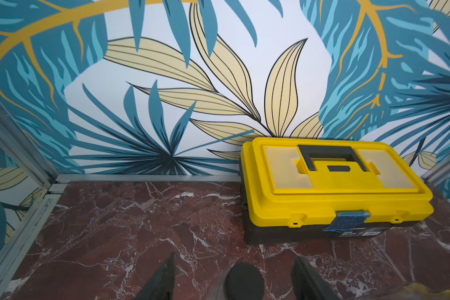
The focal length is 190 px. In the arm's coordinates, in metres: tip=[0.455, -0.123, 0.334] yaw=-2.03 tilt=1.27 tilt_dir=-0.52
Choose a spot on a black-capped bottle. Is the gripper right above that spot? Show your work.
Black-capped bottle: at (244, 286)
Where the gripper would land: (220, 292)
Offset right in the image ~ 0.016 m
Offset up in the image ~ 0.004 m
Image right, in the arm's axes = (cos(yaw), sin(yaw)) = (cos(-2.03), sin(-2.03)) = (-0.443, -0.896)
Image up, in the arm's axes = (-sin(yaw), cos(yaw)) = (0.896, -0.443)
Move = offset right * image right + offset up * image up = 0.016 * (-0.443, -0.896) + 0.004 * (0.896, -0.443) = (-0.004, -0.016) m
New position = tip + move = (0.455, -0.123) + (-0.004, -0.016) = (0.451, -0.139) m
Distance to move = sqrt((-0.004)**2 + (-0.016)**2) = 0.016 m
Lined up (within 0.02 m)? 0.016 < 0.02, so yes
